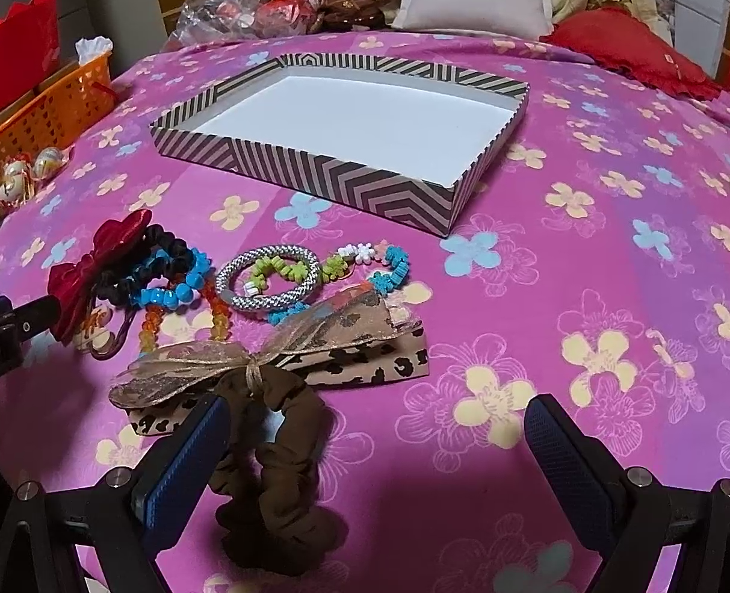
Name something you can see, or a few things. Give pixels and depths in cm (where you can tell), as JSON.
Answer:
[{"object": "leopard-print band", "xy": [369, 368]}, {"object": "empty striped box tray", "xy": [308, 175], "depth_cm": 23.8}, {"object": "red satin bow", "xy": [79, 277], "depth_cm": 20.4}, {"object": "red cushion", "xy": [627, 43], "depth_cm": 47.7}, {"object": "silver bangle", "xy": [272, 280]}, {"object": "sheer bow", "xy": [278, 476], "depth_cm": 12.3}]

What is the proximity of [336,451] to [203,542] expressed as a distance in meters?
0.07

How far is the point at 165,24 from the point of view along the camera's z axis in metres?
1.06

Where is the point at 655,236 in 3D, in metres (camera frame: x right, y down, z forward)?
(0.211, -0.043, 0.208)

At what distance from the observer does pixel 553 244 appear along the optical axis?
209mm

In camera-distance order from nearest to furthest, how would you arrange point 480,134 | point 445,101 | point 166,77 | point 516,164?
1. point 516,164
2. point 480,134
3. point 445,101
4. point 166,77

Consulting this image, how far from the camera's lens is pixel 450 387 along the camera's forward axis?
0.16 m

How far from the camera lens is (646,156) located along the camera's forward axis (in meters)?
0.28

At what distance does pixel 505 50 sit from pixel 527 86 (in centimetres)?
26.2

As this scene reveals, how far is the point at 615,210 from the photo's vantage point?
0.748 feet

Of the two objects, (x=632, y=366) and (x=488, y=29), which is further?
(x=488, y=29)

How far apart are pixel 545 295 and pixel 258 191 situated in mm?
212

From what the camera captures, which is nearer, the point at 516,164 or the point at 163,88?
the point at 516,164

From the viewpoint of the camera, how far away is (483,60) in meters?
0.46

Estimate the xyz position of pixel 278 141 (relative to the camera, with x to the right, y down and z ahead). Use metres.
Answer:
(-0.080, -0.142, 0.314)

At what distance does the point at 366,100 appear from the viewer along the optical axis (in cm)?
35.9

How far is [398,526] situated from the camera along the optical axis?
0.12 metres

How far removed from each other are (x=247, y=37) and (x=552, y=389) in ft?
3.31
